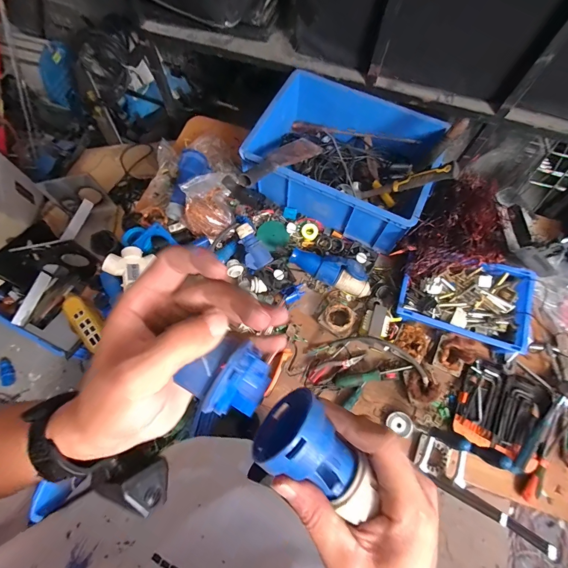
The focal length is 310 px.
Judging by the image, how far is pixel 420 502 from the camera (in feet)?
0.546

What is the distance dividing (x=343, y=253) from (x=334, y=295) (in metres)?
0.124

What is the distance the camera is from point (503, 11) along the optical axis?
0.704 meters

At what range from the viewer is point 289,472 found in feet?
0.560

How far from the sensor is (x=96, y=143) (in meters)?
1.419

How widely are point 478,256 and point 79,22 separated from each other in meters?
1.959

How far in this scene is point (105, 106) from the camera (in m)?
1.435

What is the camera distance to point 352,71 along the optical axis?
0.912 meters

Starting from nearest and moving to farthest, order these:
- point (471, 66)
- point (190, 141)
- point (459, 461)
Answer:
1. point (459, 461)
2. point (471, 66)
3. point (190, 141)

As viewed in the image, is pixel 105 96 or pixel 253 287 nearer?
pixel 253 287

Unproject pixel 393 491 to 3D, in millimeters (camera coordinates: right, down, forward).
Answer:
(60, 113, 169)

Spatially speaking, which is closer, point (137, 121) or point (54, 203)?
point (54, 203)

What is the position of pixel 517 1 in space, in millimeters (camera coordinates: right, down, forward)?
(514, -621, 682)

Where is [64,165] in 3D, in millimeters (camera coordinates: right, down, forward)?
(-1001, -540, 1412)

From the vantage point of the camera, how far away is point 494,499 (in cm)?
139.6

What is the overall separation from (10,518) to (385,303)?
32.02 inches

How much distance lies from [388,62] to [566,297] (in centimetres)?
80.9

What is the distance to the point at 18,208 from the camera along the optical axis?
1.144m

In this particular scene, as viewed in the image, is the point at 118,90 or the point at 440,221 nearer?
the point at 440,221

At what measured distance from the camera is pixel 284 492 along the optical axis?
0.172 m

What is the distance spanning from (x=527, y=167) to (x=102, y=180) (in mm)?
1713

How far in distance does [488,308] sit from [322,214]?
491 mm

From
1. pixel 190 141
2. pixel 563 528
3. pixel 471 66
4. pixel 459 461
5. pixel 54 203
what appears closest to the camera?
pixel 459 461
